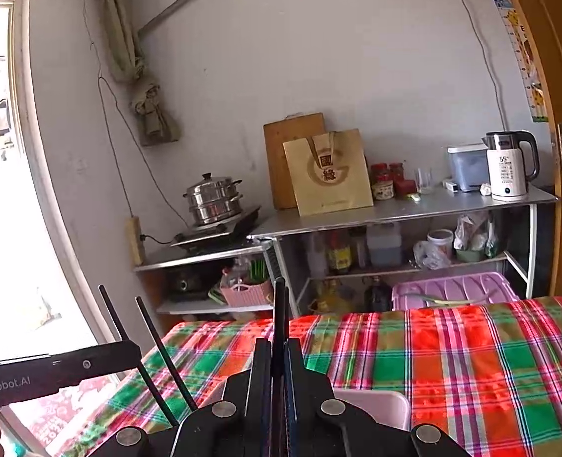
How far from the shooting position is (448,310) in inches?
17.71

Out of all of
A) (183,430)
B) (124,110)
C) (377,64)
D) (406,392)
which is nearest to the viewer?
(183,430)

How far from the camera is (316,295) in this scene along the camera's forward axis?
1508 millimetres

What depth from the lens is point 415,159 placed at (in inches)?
52.34

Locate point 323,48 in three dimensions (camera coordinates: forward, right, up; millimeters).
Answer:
(1312, 210, 894)

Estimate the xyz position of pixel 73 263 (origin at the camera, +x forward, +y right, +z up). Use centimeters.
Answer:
(112.0, -91.5, -12.3)

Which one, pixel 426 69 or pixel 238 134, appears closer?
pixel 426 69

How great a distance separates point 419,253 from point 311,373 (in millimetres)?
1371

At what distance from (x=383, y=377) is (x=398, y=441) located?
1.094ft

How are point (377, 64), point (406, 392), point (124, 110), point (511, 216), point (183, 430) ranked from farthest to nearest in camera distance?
1. point (124, 110)
2. point (377, 64)
3. point (511, 216)
4. point (406, 392)
5. point (183, 430)

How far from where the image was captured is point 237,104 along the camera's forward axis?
4.971 ft

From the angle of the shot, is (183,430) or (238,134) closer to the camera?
(183,430)

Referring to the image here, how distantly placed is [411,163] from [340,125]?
381mm

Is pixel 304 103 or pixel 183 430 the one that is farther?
pixel 304 103

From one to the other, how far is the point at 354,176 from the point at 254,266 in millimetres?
552

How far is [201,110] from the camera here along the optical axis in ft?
5.15

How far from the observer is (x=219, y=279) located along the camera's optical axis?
1.42 metres

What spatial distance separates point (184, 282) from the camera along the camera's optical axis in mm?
1464

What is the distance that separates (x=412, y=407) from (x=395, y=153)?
1.27 metres

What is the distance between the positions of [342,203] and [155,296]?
1.03 metres

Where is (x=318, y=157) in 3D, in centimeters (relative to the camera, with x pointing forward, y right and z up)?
(119.8, 15.0, 28.6)

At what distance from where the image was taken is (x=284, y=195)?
152.2 cm

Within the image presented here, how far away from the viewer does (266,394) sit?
80 millimetres
